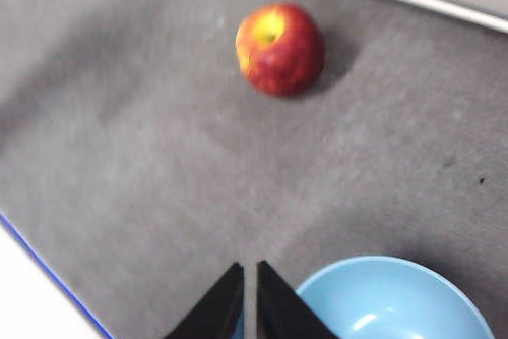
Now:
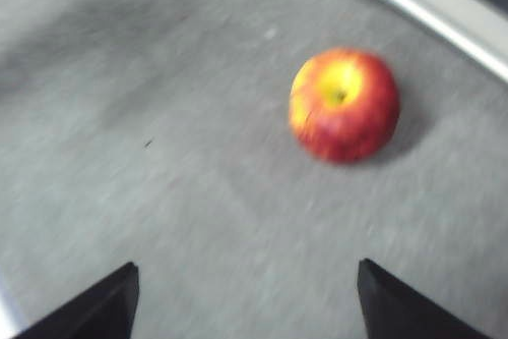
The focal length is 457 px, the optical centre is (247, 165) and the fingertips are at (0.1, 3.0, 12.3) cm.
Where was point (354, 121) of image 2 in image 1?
[284, 50]
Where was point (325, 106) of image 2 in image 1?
[260, 46]
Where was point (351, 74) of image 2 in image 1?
[275, 19]
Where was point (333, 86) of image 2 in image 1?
[265, 32]
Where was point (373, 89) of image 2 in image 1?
[293, 23]
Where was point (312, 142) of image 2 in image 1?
[259, 78]
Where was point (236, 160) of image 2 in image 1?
[211, 118]
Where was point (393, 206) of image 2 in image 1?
[339, 117]
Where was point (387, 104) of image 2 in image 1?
[307, 32]
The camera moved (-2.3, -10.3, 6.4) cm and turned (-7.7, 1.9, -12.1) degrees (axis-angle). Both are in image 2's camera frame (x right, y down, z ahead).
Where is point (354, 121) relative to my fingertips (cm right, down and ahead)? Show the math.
Match in image 1: (284, 50)
Lens distortion: small
Without the rotation = (284, 50) rotated by (7.7, -1.9, 12.1) degrees = (301, -8)
Parallax in y = -8 − 121 = -129 px
Pixels from centre = -8 − 165 = -173 px
Depth = (focal length × move down − pixels from centre × move ahead) ÷ parallax = (457 × (-10.3) − (-173) × 6.4) ÷ (-129) = (-4707.1 − (-1107.2)) ÷ (-129) = -3599.9 ÷ (-129) = 27.9 cm
Right of the camera = (x − centre x) × depth ÷ focal length = (354 − 247) × 27.9 ÷ 457 = 6.5 cm
Down from the camera = (y − centre y) × depth ÷ focal length = (121 − 165) × 27.9 ÷ 457 = -2.7 cm
Offset = (right, down, depth) − fingertips = (6.5, -2.7, 27.9) − (0.1, 3.0, 12.3) = (6.4, -5.7, 15.6) cm
Between the fingers? no
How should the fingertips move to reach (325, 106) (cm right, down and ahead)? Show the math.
Match in image 1: (260, 46)
Lens distortion: small
Without the rotation = (260, 46) rotated by (7.7, -1.9, 12.1) degrees = (278, -18)
Parallax in y = -18 − 106 = -124 px
Pixels from centre = -18 − 165 = -183 px
Depth = (focal length × move down − pixels from centre × move ahead) ÷ parallax = (457 × (-10.3) − (-183) × 6.4) ÷ (-124) = (-4707.1 − (-1171.2)) ÷ (-124) = -3535.9 ÷ (-124) = 28.5 cm
Right of the camera = (x − centre x) × depth ÷ focal length = (325 − 247) × 28.5 ÷ 457 = 4.9 cm
Down from the camera = (y − centre y) × depth ÷ focal length = (106 − 165) × 28.5 ÷ 457 = -3.7 cm
Offset = (right, down, depth) − fingertips = (4.9, -3.7, 28.5) − (0.1, 3.0, 12.3) = (4.8, -6.7, 16.2) cm
Between the fingers? no
